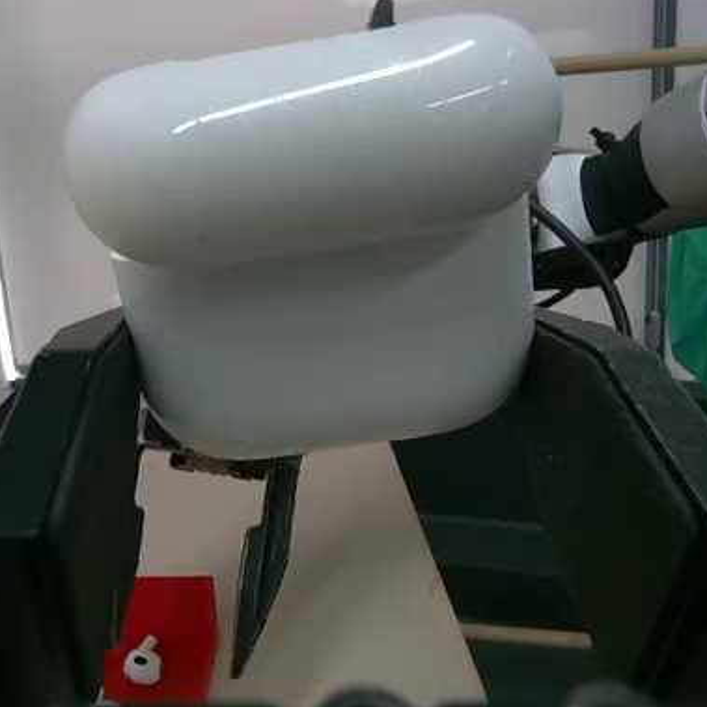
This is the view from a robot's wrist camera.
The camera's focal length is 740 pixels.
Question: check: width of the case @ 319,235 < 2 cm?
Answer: No.

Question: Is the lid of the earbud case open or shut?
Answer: Apparently shut.

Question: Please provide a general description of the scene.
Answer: A glossy white earbud case is positioned between two dark gripper fingers in the foreground. Below it, a red block with a small white earbud on it rests on a pale surface. Part of a robotic arm with black cabling and a piece of green material are visible on the right, against a light-coloured wall.

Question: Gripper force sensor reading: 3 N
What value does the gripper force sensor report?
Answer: 3 N.

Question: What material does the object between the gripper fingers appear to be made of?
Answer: It appears to be made of glossy plastic.

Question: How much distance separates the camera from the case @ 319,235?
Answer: 7.6 cm.

